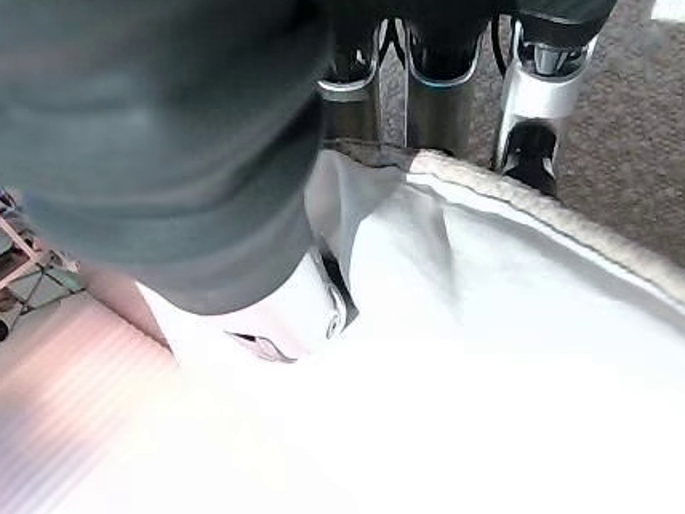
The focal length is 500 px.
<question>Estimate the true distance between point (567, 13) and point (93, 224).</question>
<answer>8.9 centimetres</answer>
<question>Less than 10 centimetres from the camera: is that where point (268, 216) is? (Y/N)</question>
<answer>Y</answer>
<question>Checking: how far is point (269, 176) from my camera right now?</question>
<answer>7.6 centimetres</answer>
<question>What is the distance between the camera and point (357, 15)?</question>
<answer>10.3 centimetres</answer>
